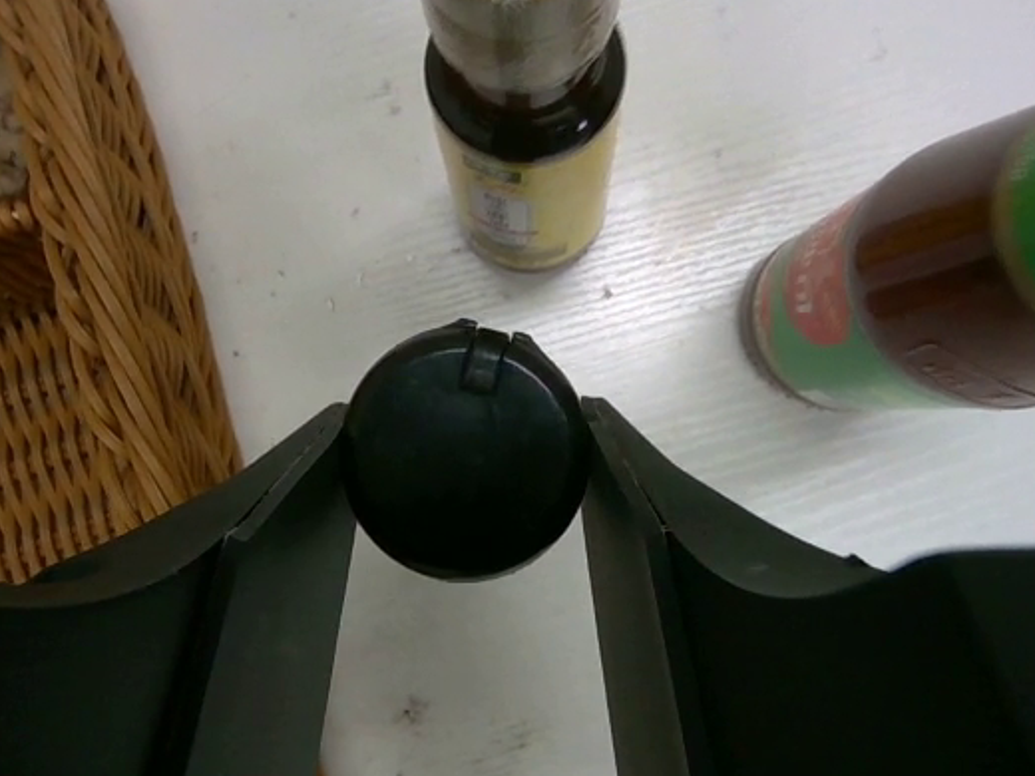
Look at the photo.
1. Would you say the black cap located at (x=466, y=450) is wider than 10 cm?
no
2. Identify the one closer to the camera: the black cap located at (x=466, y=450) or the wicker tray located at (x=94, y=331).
the black cap
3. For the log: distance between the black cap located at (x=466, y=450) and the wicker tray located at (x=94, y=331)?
109 mm
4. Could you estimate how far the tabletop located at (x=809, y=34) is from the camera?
247 mm
